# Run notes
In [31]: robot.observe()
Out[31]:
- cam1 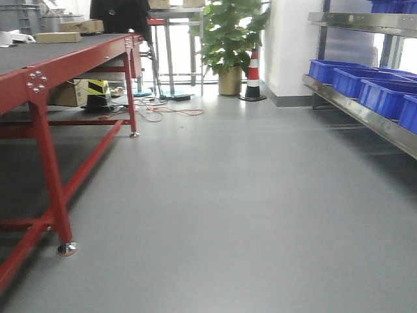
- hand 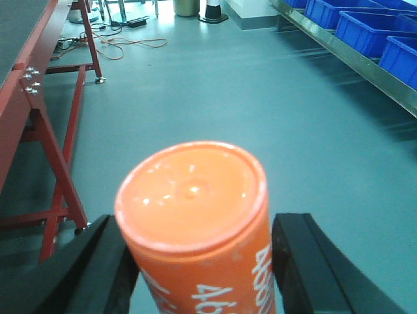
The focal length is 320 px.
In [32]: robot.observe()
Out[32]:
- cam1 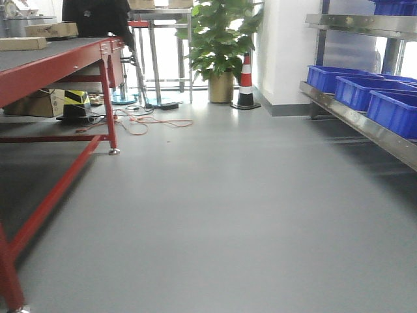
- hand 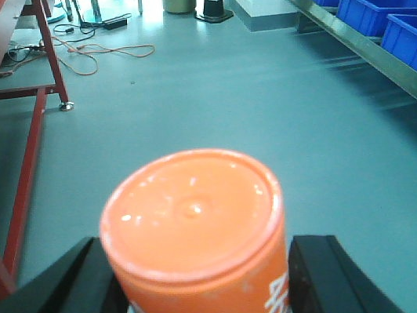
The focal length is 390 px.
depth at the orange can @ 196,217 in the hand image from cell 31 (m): 0.09
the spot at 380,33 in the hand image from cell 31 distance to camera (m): 1.76
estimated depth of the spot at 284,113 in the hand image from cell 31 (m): 2.02
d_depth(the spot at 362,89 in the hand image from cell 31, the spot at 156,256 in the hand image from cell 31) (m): 2.15
